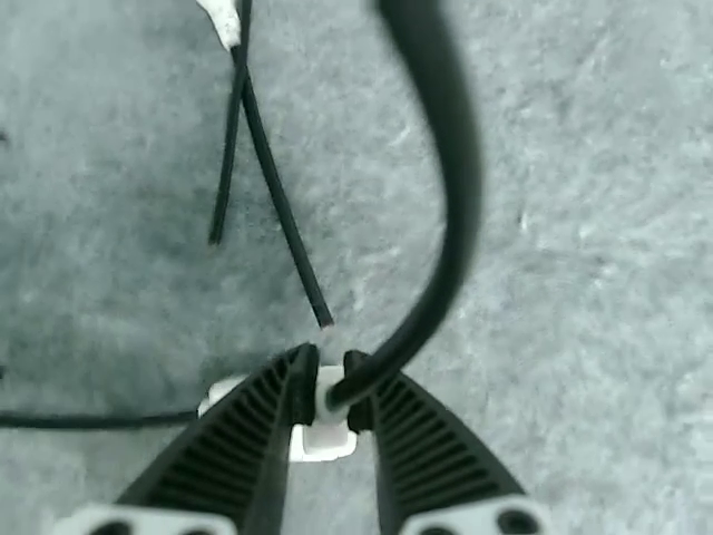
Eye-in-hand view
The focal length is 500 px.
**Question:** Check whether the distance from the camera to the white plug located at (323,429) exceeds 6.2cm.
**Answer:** yes

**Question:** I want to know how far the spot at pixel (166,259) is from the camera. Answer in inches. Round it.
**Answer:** 8in

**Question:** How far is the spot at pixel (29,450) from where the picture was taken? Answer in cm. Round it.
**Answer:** 21cm

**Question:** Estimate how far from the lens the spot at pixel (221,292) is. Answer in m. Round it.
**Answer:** 0.20m

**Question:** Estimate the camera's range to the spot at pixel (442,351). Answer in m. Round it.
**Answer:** 0.19m

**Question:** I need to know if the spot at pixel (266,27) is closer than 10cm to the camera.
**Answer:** no

